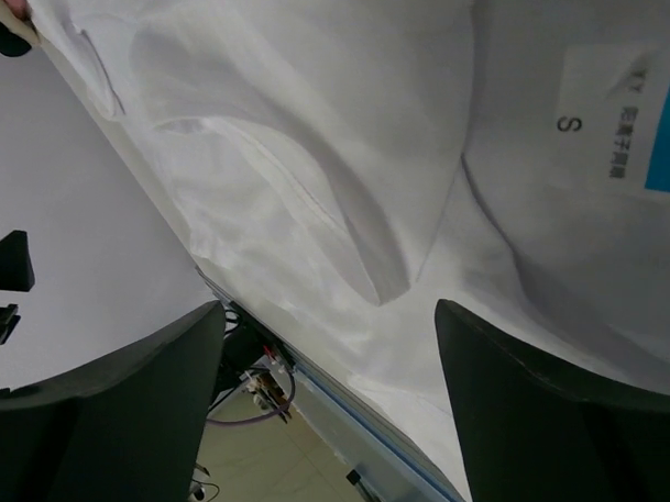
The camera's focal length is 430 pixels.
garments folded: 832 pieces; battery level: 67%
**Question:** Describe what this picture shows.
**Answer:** A close view from a gripper shows its two dark fingers over rumpled white cloth on a pale surface, with cables and a tiled floor beyond the edge.

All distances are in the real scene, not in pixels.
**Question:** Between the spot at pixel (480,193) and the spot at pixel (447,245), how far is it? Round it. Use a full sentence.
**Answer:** The direct distance between the spot at pixel (447,245) and the spot at pixel (480,193) works out to 3 centimeters.

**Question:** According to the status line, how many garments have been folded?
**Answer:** 832 pieces

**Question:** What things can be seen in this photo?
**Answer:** White fabric, a label with printed text, dark gripper fingers, a pale table, and some cables are in view.

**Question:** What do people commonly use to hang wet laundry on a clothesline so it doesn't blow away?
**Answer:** Clothespins

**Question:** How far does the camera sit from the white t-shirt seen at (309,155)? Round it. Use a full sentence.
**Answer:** From the lens, the white t-shirt seen at (309,155) is about 17 centimeters away.

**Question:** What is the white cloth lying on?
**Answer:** The white cloth is lying on a pale, flat table-like surface.

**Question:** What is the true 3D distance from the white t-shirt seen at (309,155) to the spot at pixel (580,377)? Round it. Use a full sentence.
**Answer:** The segment joining the white t-shirt seen at (309,155) and the spot at pixel (580,377) has a length of 12 centimeters.

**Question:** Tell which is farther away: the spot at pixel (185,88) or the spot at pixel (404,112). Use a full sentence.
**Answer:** Looking at the spot at pixel (185,88) and the spot at pixel (404,112), the one further back is the spot at pixel (185,88).

